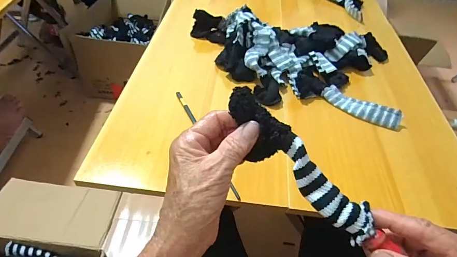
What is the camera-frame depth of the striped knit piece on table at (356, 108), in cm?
53.1
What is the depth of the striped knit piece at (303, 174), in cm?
26.1
